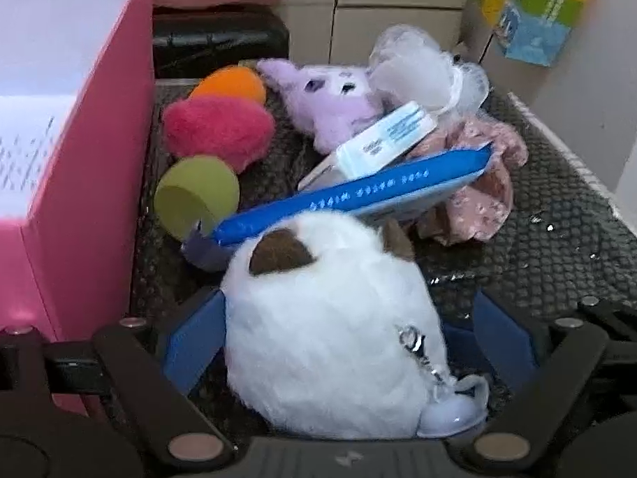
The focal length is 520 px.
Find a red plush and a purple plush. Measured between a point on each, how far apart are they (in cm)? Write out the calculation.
Red plush: at (232, 128), depth ≈ 28.8 cm
Purple plush: at (332, 103), depth ≈ 32.8 cm
Offset across the image ≈ 5.9 cm
Depth offset = 32.8 - 28.8 = 4.0 cm
Distance = √(offset across the image² + depth offset²) = √(5.9² + 4.0²) = 7.1 cm
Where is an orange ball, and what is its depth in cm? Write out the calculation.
Position in the image: (228, 82)
Opposite edges: (203, 78), (264, 88)
Apparent size = √((264 - 203)² + (88 - 78)²) = 62 px
True size ≈ 4.2 cm
Distance from the camera = focal length · true size / apparent size = 520 · 4.2 / 62 = 35.2 cm
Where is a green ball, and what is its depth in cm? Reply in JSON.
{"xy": [197, 189], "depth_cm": 23.7}
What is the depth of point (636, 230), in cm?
31.4
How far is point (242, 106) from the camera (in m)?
0.302
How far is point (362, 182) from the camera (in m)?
0.200
